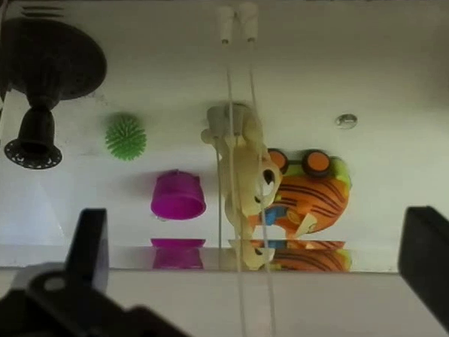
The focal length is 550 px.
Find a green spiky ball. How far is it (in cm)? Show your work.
Pixel: (124, 132)
Endpoints: (125, 114), (125, 160)
Span in pixels = 160 - 114 = 46 px
Real span ≈ 4.2 cm
Distance = focal length * real span / span in pixels = 550 * 4.2 / 46 = 50.2 cm
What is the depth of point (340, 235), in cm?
69.4
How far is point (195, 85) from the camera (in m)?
0.456
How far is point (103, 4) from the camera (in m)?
0.381
